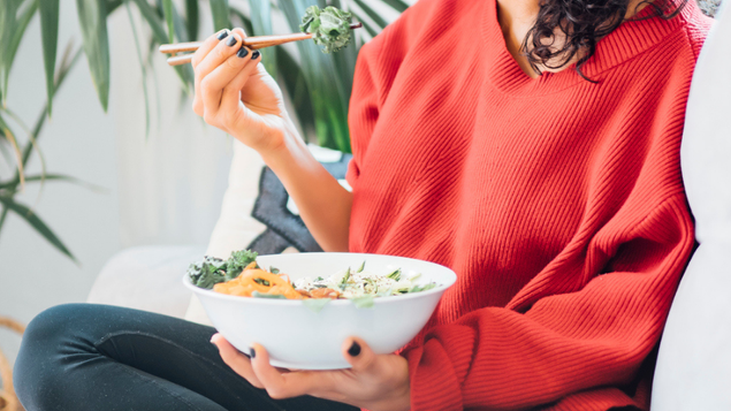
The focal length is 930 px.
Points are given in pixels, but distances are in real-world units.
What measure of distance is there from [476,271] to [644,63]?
10.2 inches

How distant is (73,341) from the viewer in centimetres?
101

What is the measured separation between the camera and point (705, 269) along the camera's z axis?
2.27 ft

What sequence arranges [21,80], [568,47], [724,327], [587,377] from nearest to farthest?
[724,327]
[587,377]
[568,47]
[21,80]

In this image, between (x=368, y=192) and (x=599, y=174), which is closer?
(x=599, y=174)

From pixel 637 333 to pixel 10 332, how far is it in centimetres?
159

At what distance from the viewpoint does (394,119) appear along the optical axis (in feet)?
3.52

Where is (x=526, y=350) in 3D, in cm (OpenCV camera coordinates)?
(14, 12, 79)

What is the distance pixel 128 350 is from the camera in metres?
1.03

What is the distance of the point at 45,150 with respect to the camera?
1.98 meters

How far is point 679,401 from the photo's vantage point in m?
0.69

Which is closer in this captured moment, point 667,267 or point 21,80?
point 667,267

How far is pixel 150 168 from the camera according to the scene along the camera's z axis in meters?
2.03

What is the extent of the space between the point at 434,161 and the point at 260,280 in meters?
0.33

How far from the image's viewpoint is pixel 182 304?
1411 mm

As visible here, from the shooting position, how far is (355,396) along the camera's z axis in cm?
77

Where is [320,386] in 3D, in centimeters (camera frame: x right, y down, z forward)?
(-4, 14, 75)

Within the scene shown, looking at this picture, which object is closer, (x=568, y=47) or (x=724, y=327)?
(x=724, y=327)

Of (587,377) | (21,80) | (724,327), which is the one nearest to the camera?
(724,327)

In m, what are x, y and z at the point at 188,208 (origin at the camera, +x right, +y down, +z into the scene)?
(-0.38, 0.01, 2.03)

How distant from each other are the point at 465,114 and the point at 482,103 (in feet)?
0.12

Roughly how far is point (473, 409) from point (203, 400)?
320 millimetres

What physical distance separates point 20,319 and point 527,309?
1428mm
